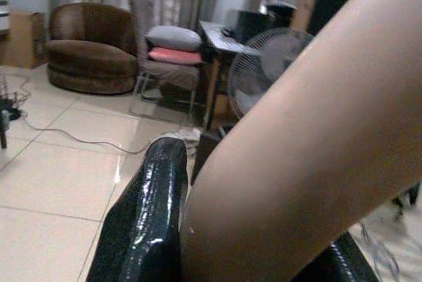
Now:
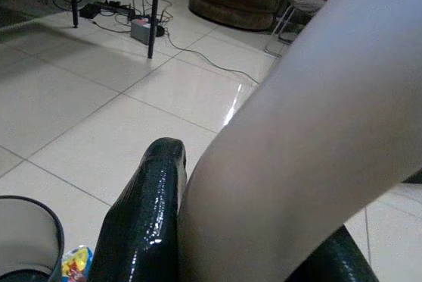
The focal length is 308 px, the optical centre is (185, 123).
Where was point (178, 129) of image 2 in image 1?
[40, 227]
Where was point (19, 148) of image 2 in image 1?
out of view
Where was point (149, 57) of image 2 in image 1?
[3, 148]
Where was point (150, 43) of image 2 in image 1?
[1, 132]
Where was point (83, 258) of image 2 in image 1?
out of view
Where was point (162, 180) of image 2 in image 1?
on the gripper
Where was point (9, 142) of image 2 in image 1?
out of view
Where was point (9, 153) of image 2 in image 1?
out of view
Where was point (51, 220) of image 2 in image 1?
out of view
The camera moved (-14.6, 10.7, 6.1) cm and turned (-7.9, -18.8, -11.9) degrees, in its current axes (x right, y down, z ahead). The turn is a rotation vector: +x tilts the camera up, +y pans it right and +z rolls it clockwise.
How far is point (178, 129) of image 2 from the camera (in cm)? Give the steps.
In image 1: (40, 227)
Lens distortion: small
Without the rotation = (40, 227) rotated by (7.9, 18.8, 11.9) degrees = (141, 156)
Shift in x = 141 − 178 = -37 px
Pixels from centre = 141 − 185 = -44 px
Depth = (focal length × move right − pixels from centre × move ahead) ÷ shift = (308 × (-14.6) − (-44) × 6.1) ÷ (-37) = (-4496.8 − (-268.4)) ÷ (-37) = -4228.4 ÷ (-37) = 114.3 cm
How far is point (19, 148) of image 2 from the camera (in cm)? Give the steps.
In image 1: out of view, so can't triangulate
Depth by eye ≈ 95.3 cm
